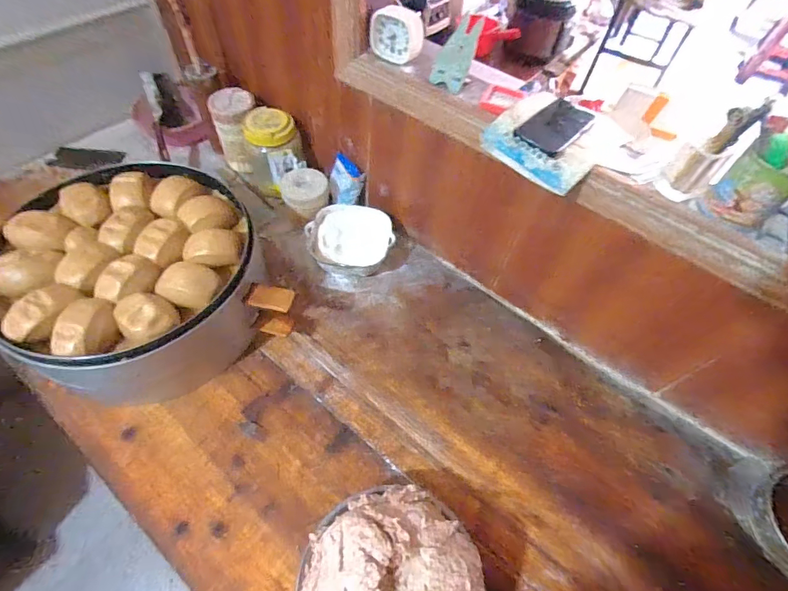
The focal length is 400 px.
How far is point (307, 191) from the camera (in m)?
0.95
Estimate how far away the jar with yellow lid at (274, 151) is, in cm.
100.5
